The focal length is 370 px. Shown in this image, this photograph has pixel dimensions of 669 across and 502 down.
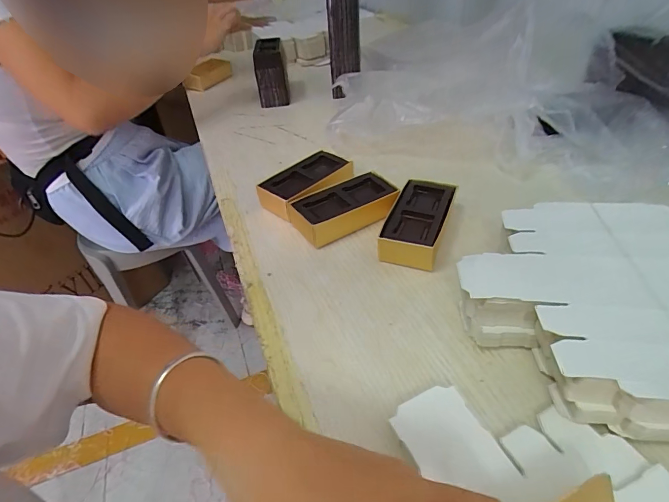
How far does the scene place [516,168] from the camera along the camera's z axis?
0.464 m

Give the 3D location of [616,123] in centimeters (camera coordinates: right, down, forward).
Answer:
(35.0, -15.9, 46.2)

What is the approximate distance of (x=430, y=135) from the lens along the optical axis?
1.673 feet

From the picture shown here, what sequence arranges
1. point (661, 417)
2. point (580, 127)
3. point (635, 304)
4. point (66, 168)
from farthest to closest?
1. point (66, 168)
2. point (580, 127)
3. point (635, 304)
4. point (661, 417)

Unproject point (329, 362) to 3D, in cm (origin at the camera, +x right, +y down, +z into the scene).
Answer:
(-0.4, 9.0, 29.8)

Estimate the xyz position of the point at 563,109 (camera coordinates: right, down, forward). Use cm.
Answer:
(27.4, -16.9, 44.4)

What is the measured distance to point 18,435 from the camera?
21.8 cm

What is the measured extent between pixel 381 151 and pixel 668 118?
356 millimetres

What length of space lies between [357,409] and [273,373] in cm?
7.2

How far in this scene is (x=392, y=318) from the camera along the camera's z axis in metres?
0.325

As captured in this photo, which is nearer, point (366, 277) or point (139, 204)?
point (366, 277)

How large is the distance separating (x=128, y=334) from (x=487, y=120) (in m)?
0.475

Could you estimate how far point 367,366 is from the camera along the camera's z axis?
0.295m

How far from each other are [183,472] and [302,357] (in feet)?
2.754

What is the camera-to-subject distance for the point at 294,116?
0.657 metres

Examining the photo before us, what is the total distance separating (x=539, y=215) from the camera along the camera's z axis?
334 mm

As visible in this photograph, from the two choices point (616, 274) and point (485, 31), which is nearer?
point (616, 274)

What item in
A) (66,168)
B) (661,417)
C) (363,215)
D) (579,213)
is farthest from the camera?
(66,168)

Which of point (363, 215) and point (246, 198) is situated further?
point (246, 198)

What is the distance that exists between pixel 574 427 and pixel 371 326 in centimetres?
15.5

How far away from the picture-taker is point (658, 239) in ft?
0.998

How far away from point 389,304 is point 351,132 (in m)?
0.288

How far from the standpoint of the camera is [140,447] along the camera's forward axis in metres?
0.954
